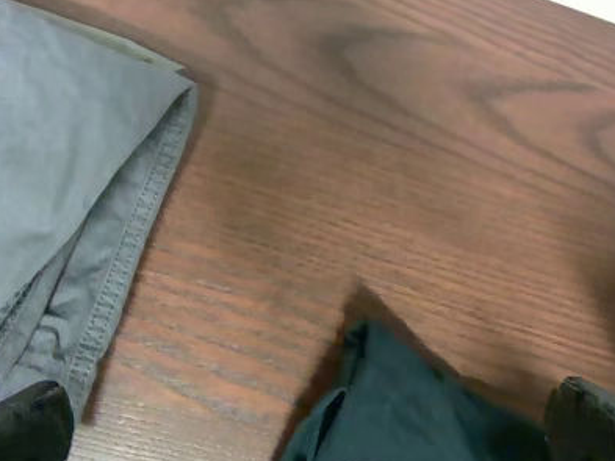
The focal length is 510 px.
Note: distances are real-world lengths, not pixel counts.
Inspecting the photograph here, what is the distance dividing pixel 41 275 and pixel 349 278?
0.17 meters

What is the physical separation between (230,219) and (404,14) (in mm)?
198

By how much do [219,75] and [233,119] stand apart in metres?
0.03

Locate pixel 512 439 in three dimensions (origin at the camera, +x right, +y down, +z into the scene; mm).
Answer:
(126, 129, 310)

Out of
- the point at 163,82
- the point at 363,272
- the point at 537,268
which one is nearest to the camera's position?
the point at 163,82

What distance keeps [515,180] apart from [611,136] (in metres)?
0.09

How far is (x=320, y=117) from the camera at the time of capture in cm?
33.8

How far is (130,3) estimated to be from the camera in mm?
329

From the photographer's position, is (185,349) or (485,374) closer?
(185,349)

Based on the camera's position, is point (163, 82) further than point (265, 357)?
No

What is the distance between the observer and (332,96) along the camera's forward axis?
34.3cm

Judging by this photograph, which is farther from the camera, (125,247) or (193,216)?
(193,216)

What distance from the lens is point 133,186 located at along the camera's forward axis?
277 millimetres

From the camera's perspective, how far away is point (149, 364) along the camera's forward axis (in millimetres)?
287

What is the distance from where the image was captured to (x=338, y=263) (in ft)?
1.05

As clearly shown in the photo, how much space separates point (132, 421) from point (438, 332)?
0.621ft

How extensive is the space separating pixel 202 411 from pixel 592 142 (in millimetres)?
330

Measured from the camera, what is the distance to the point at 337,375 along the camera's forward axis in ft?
1.00

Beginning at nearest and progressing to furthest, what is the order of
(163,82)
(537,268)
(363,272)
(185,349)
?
(163,82), (185,349), (363,272), (537,268)

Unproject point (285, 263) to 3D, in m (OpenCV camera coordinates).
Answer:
(-0.013, 0.020, 0.314)

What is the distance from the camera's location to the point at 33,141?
0.780 ft

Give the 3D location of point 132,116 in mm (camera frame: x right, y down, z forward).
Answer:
(-86, -56, 250)

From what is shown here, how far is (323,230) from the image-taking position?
0.32m
